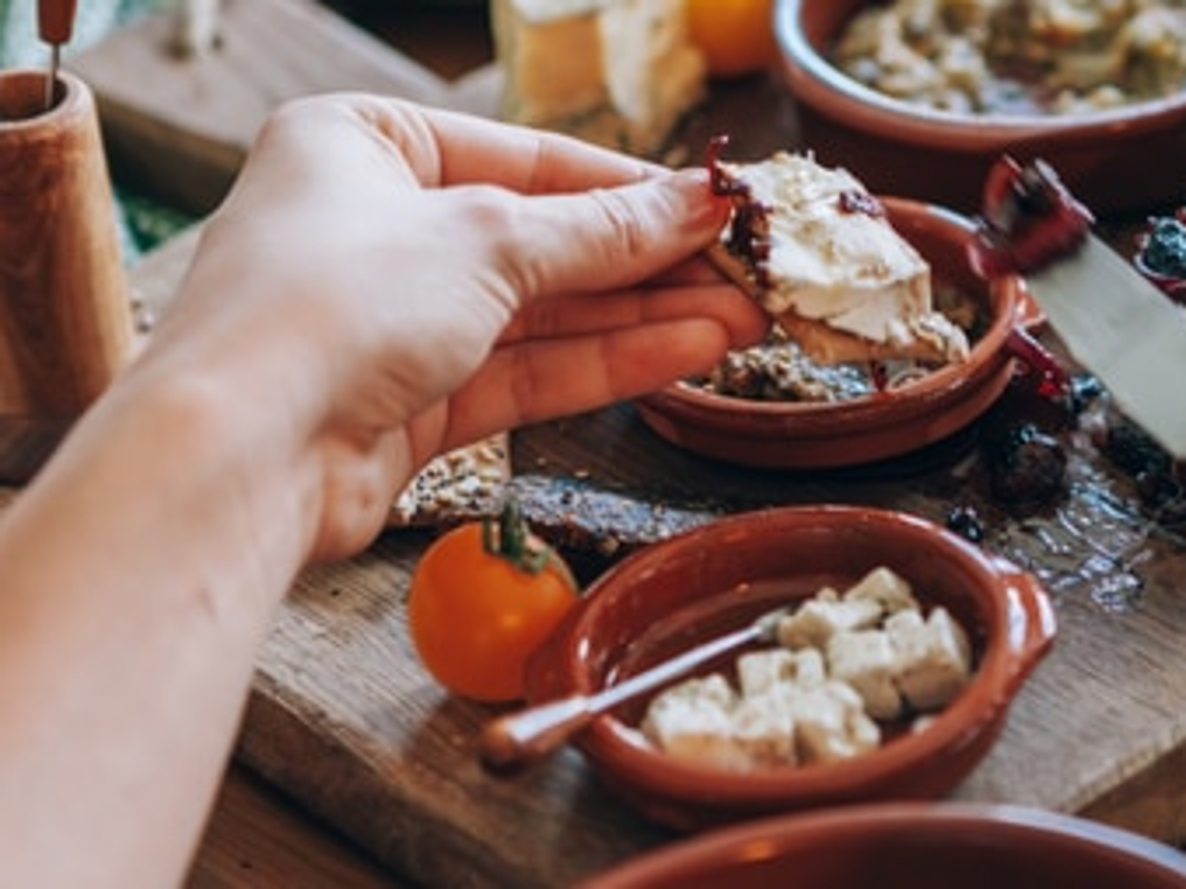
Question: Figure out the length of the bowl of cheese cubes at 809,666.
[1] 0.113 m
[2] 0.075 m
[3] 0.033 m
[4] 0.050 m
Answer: [1] 0.113 m

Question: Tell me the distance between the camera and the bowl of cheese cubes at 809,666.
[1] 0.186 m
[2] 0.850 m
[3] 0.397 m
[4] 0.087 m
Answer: [2] 0.850 m

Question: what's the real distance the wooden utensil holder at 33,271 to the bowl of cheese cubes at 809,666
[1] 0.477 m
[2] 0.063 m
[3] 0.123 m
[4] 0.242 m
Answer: [4] 0.242 m

